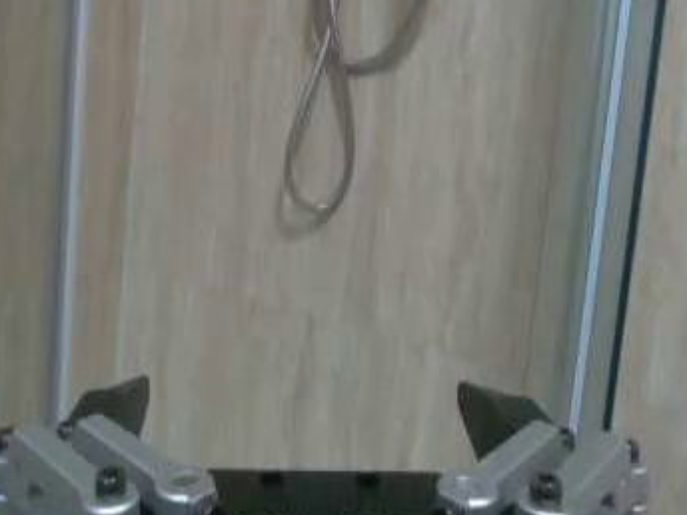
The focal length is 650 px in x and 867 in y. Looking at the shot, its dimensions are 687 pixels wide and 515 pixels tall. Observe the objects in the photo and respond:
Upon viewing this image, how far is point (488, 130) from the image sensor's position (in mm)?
1090

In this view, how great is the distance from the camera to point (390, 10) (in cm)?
110.8

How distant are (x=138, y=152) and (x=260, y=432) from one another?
1.518 ft

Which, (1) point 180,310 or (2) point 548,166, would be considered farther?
(1) point 180,310

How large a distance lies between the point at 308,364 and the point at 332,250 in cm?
16.1

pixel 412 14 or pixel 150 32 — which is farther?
pixel 150 32

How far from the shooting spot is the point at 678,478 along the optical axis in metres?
1.078

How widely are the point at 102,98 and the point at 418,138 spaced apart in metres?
0.564

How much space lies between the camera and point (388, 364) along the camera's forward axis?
115.4 cm

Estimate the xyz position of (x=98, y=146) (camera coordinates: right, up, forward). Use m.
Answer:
(-0.444, 0.151, 1.129)

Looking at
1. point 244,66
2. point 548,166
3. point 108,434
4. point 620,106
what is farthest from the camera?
point 244,66

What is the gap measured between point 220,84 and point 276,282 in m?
0.294

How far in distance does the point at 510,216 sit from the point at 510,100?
5.59 inches

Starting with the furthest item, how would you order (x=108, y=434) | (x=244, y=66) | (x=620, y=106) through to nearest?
1. (x=244, y=66)
2. (x=620, y=106)
3. (x=108, y=434)

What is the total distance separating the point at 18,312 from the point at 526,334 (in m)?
0.815

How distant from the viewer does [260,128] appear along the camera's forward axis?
46.02 inches

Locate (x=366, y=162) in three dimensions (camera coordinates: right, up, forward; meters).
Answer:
(0.038, 0.126, 1.135)

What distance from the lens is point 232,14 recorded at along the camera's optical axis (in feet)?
3.819

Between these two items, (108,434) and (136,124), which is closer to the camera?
(108,434)

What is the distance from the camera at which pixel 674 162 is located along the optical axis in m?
1.041

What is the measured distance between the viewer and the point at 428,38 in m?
1.098

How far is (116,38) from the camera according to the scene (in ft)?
3.728

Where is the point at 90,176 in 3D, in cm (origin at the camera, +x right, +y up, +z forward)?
(-45.0, 10.8, 110.9)
